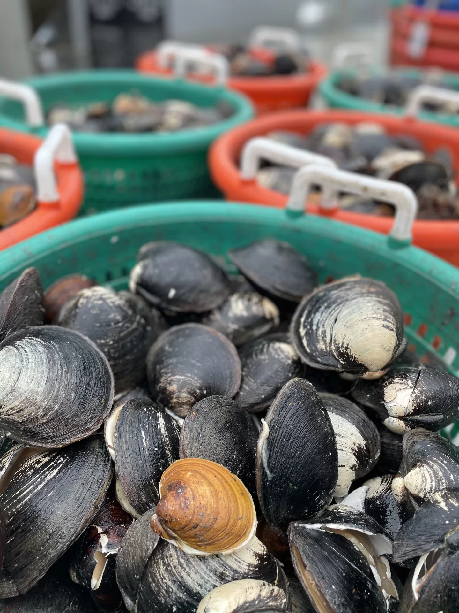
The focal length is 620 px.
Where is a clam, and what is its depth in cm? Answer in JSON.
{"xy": [295, 455], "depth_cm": 46.6}
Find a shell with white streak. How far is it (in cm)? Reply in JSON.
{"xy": [141, 452], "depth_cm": 48.5}
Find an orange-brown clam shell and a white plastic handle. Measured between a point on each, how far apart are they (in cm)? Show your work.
Orange-brown clam shell: at (203, 508), depth ~ 42.5 cm
White plastic handle: at (357, 187), depth ~ 59.9 cm
Gap across the image ~ 28.8 cm
Depth gap = 59.9 - 42.5 = 17.4 cm
Distance = sqrt(gap across the image**2 + depth gap**2) = sqrt(28.8**2 + 17.4**2) = 33.6 cm
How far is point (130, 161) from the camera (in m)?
0.865
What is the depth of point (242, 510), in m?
0.447
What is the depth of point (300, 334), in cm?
57.1
